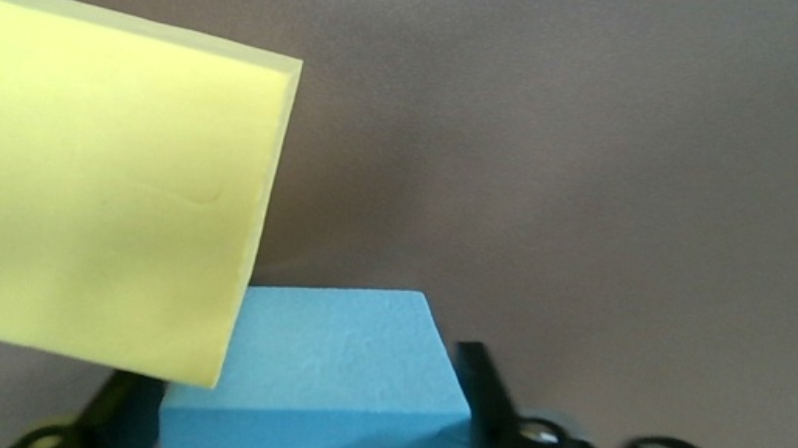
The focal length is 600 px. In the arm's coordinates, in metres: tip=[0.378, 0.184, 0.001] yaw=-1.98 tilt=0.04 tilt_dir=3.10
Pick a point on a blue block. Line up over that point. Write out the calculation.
Blue block: pixel (316, 406)
Where the gripper would land: (309, 363)
Offset right in the image: about 0.003 m
Offset up in the image: about 0.016 m, after correcting for the viewing angle (in raw pixels, the point is below the landing spot)
Image right, in the arm's axes = (cos(yaw), sin(yaw)) = (cos(-1.98), sin(-1.98)) = (-0.398, -0.917)
Image up, in the arm's axes = (-sin(yaw), cos(yaw)) = (0.917, -0.398)
Move = offset right * image right + offset up * image up = 0.003 * (-0.398, -0.917) + 0.016 * (0.917, -0.398) = (0.013, -0.009) m
New position = tip + move = (0.378, 0.184) + (0.013, -0.009) = (0.391, 0.175) m
Distance to move = sqrt(0.013^2 + (-0.009)^2) = 0.016 m
Lined up to begin with (within 0.02 m)? 0.016 < 0.02, so yes
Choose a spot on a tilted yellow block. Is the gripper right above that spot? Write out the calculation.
Tilted yellow block: pixel (83, 190)
Where the gripper would land: (309, 363)
Offset right in the image: about -0.035 m
Offset up in the image: about 0.061 m
Image right, in the arm's axes = (cos(yaw), sin(yaw)) = (cos(-1.98), sin(-1.98)) = (-0.398, -0.917)
Image up, in the arm's axes = (-sin(yaw), cos(yaw)) = (0.917, -0.398)
Move = offset right * image right + offset up * image up = -0.035 * (-0.398, -0.917) + 0.061 * (0.917, -0.398) = (0.070, 0.008) m
New position = tip + move = (0.378, 0.184) + (0.070, 0.008) = (0.448, 0.192) m
Distance to move = sqrt(0.070^2 + 0.008^2) = 0.070 m
Lined up (within 0.02 m)? 0.070 >= 0.02, so no
